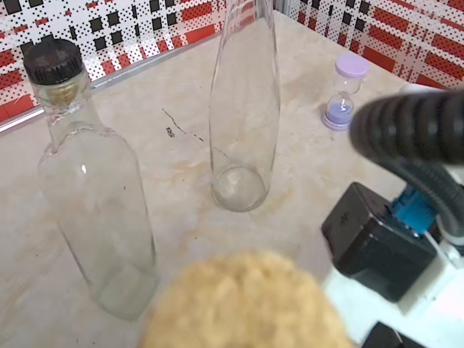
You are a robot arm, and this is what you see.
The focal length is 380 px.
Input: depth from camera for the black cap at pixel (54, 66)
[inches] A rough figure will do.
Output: Its depth is about 8 inches.
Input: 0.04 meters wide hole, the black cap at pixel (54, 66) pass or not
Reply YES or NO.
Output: YES.
